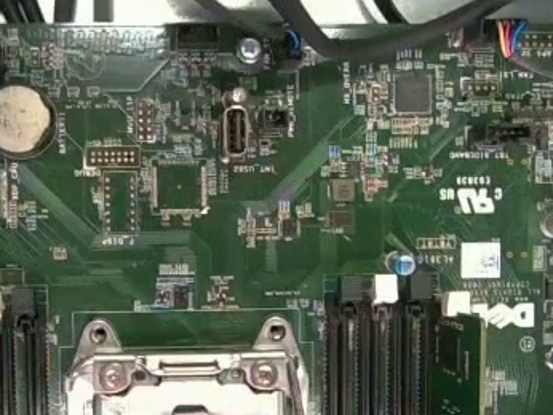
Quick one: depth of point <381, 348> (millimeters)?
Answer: 204
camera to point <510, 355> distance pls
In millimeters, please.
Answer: 215
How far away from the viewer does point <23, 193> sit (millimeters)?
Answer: 190
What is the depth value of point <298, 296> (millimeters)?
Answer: 204
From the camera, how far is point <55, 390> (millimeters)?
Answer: 188
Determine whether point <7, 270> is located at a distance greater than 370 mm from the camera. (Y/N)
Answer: N
